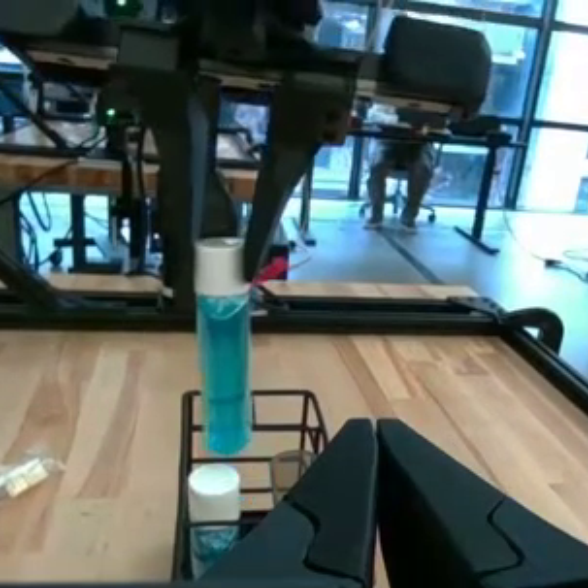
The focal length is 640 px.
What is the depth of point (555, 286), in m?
3.597
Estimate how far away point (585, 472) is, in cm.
49.9
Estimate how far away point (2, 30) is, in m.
0.226
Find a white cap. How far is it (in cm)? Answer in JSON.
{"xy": [220, 251], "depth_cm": 25.1}
